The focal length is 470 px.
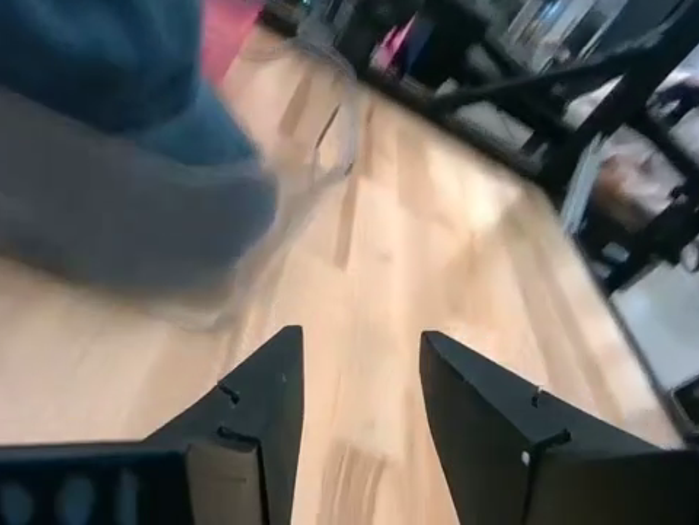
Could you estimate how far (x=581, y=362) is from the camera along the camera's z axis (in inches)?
15.93

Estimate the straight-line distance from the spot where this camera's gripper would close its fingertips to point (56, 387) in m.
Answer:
0.13

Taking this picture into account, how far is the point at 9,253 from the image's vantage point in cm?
19.8

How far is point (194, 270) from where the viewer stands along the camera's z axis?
235mm

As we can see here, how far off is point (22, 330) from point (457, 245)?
350 millimetres

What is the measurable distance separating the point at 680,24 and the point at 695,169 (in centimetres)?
25.2

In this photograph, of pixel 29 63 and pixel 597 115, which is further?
pixel 597 115

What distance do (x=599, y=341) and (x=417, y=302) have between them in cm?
22.1

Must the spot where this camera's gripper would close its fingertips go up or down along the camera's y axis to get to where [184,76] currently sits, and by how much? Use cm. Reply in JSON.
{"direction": "up", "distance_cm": 10.3}

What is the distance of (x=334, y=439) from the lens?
221mm

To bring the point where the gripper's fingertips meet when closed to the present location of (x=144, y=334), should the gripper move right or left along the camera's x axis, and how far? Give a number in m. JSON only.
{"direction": "left", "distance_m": 0.096}

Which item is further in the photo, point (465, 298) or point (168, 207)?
point (465, 298)

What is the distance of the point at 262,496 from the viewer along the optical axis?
6.3 centimetres

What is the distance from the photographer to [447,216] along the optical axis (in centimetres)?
47.3

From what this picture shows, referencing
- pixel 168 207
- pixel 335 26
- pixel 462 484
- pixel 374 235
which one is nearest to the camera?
pixel 462 484

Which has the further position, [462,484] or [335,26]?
[335,26]

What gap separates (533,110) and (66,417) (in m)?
0.71

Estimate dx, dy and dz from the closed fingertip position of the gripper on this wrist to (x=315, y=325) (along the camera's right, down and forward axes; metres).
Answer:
(-0.024, 0.016, 0.158)

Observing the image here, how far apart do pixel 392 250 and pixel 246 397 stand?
30.8 cm

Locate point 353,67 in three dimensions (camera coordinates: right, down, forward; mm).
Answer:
(4, -269, 655)

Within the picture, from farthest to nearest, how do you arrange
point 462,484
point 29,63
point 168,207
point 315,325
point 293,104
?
point 293,104 > point 315,325 > point 168,207 > point 29,63 > point 462,484

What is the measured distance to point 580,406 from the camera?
0.35 metres

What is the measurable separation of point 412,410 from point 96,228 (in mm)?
186

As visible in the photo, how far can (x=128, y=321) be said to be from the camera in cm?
20.7

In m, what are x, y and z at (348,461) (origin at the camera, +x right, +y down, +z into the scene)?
(-0.001, 0.092, 0.217)

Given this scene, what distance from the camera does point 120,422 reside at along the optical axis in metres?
0.17

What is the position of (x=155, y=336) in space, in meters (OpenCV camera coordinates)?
(-0.088, 0.033, 0.209)
